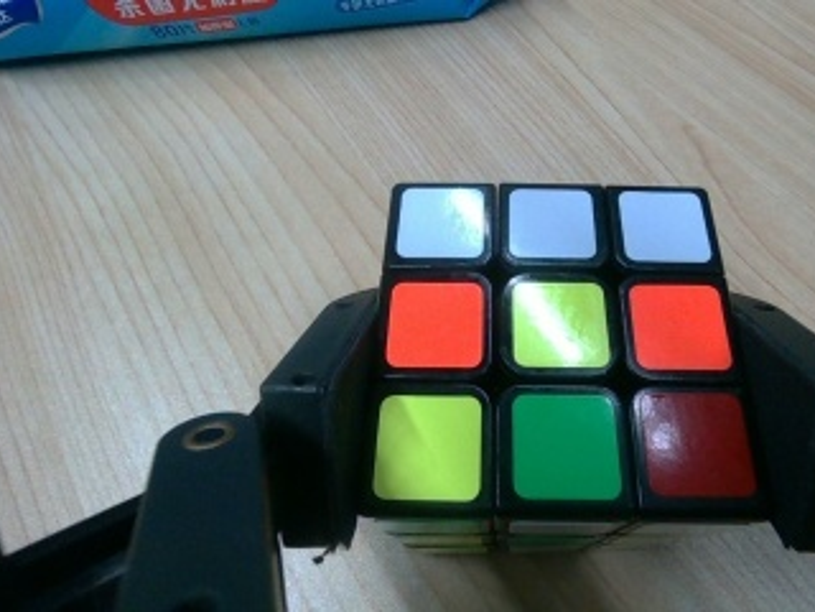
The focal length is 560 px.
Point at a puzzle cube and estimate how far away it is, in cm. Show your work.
Position in the image: (561, 365)
Edge pixels: (375, 368), (739, 368)
Apparent size = 739 - 375 = 364 px
True size ≈ 5.1 cm
Distance from the camera = focal length · true size / apparent size = 560 · 5.1 / 364 = 7.8 cm
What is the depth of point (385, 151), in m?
0.18
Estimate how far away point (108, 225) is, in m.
0.16
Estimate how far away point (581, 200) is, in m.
0.08
